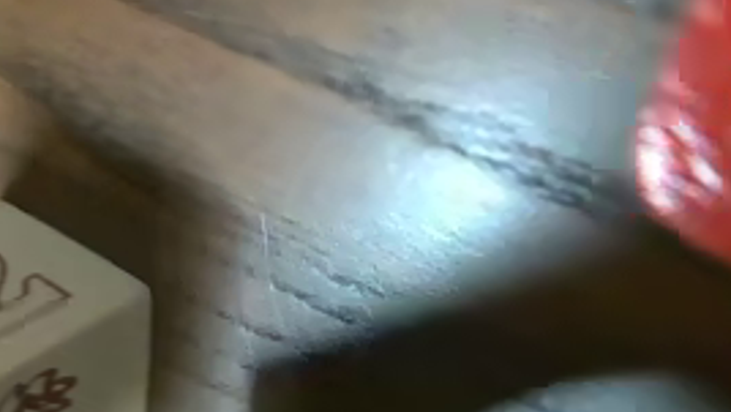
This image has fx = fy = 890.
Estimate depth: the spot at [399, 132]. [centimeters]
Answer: The spot at [399, 132] sits about 7.6 cm away.
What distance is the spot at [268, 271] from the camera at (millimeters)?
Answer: It's roughly 90 mm from the lens.
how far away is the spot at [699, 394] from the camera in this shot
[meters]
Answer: Around 0.070 m.
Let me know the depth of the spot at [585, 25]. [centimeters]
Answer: About 6.5 cm.
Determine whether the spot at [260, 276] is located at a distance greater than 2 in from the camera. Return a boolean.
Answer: True
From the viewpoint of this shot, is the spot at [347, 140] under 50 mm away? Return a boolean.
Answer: False
